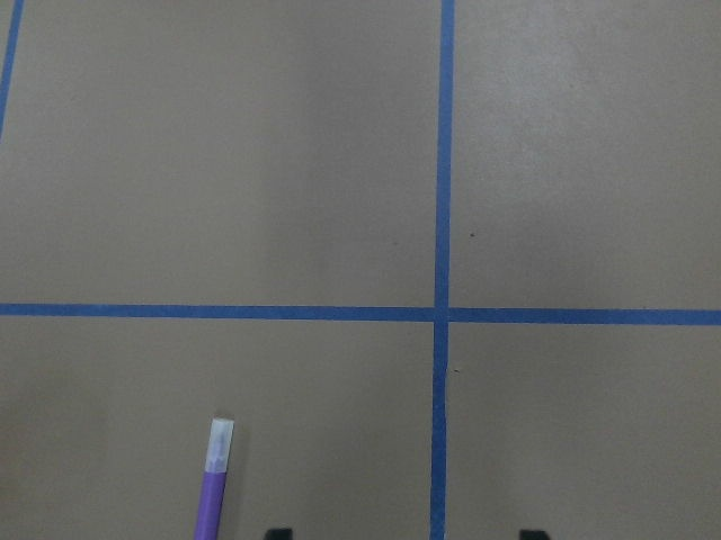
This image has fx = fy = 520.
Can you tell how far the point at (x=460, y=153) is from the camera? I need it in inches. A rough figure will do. 15in.
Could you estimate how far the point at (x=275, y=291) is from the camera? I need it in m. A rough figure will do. 0.39m.
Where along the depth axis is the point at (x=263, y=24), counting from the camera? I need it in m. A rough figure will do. 0.43m.
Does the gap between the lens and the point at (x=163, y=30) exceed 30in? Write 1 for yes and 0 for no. 0
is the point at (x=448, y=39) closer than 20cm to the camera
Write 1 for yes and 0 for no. 0
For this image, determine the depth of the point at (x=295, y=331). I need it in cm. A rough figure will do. 38cm.
